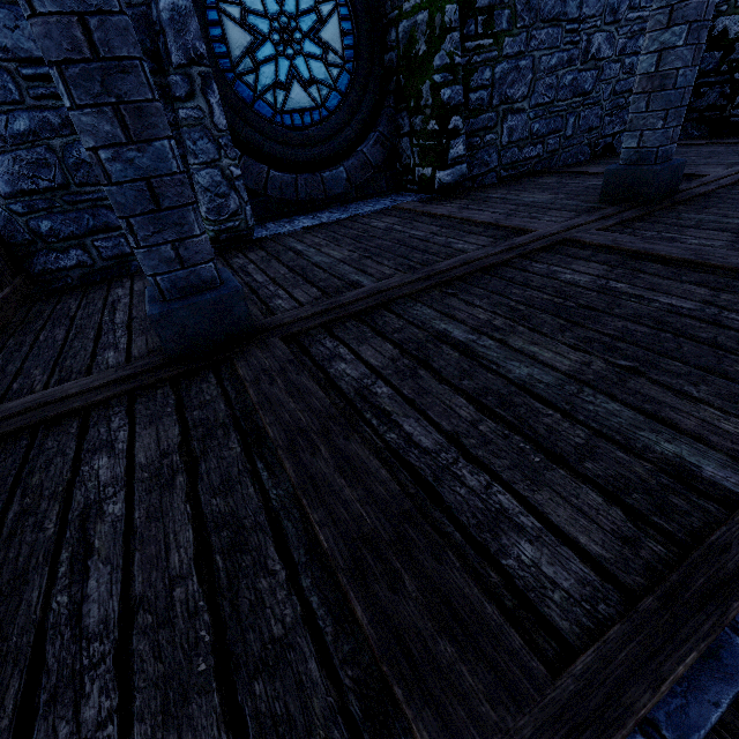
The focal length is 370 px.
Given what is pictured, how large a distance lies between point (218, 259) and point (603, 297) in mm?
3869

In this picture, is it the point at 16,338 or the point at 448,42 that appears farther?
the point at 448,42

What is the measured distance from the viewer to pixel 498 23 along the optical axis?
16.8 feet

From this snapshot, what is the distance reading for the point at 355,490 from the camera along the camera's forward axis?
1.29 meters

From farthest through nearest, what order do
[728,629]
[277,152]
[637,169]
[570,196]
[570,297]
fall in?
[277,152] → [570,196] → [637,169] → [570,297] → [728,629]

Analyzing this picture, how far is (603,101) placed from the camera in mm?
6633

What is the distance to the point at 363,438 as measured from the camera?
154 centimetres

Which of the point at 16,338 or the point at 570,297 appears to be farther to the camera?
the point at 16,338

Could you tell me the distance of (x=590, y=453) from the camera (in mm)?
1330

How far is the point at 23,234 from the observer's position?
12.3 ft

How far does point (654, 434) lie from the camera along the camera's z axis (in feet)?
4.47

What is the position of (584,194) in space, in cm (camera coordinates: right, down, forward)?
(271, -220, 466)

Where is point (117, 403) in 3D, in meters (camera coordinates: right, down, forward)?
(-1.37, 0.19, 2.01)

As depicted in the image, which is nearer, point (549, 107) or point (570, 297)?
point (570, 297)

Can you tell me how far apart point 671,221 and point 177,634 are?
458cm

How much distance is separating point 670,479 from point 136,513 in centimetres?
185

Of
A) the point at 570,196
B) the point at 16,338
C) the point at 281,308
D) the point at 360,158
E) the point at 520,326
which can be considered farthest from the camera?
the point at 360,158

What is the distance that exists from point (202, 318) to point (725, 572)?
2.41 meters

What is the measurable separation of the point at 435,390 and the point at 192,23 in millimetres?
4290

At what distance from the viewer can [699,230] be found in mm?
3102

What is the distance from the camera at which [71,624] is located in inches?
41.8

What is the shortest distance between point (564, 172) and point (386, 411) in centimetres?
647

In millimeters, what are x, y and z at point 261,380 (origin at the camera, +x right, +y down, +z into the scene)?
(-572, 58, 1959)
